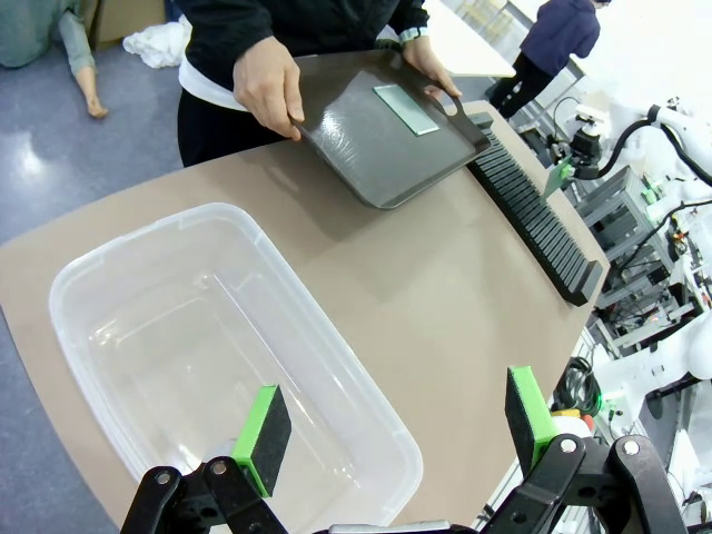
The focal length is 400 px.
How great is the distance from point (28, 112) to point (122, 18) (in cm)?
54.1

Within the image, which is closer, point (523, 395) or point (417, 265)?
point (523, 395)

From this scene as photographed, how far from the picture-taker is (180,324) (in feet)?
1.41

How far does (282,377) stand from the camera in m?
0.47

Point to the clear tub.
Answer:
(177,334)

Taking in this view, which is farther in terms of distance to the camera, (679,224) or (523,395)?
(679,224)

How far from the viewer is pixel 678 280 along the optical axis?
2310 mm

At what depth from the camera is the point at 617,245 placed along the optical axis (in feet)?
8.93

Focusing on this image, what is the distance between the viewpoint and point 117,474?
1.007 feet

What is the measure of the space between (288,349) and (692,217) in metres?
3.70

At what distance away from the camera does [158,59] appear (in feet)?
4.69

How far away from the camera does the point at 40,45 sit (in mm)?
1120

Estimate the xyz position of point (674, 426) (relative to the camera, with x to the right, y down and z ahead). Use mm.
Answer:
(2878, 1326, 2527)

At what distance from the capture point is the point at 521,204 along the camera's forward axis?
40.11 inches

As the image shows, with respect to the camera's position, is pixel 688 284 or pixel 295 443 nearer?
pixel 295 443

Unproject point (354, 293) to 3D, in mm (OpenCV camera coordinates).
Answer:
(11, 28, 638)

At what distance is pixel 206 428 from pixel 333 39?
0.66 m

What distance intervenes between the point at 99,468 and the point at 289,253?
39.4cm
